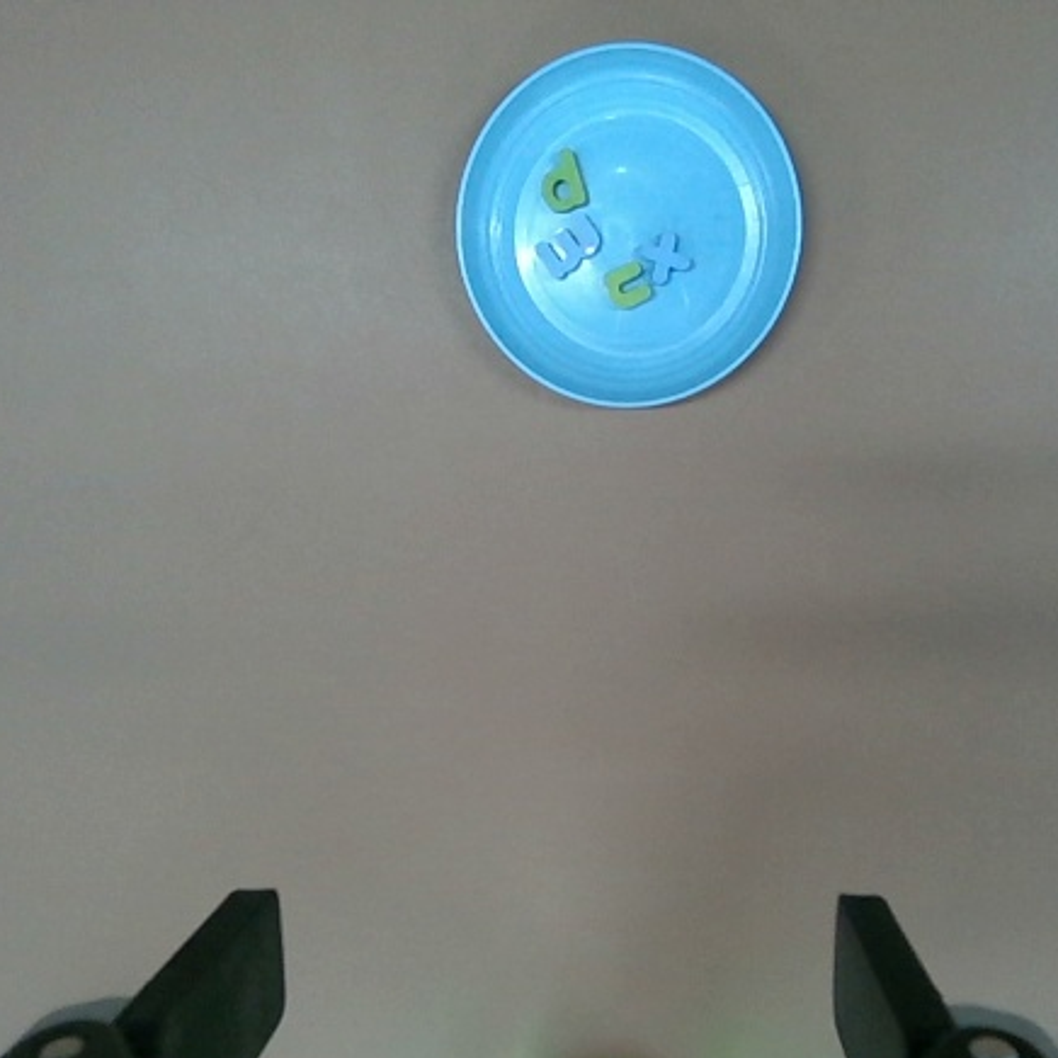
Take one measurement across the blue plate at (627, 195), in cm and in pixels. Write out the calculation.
Real size ~ 19.9 cm
Edge pixels: (457, 225), (799, 225)
Apparent size = 799 - 457 = 342 px
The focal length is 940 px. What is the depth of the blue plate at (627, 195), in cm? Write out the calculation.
Distance from the camera = focal length * real size / apparent size = 940 * 19.9 / 342 = 54.7 cm
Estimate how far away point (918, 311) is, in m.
0.57
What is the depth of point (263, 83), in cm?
55.0
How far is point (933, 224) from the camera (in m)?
0.56
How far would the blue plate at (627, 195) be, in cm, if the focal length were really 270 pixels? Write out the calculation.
Distance from the camera = focal length * real size / apparent size = 270 * 19.9 / 342 = 15.7 cm
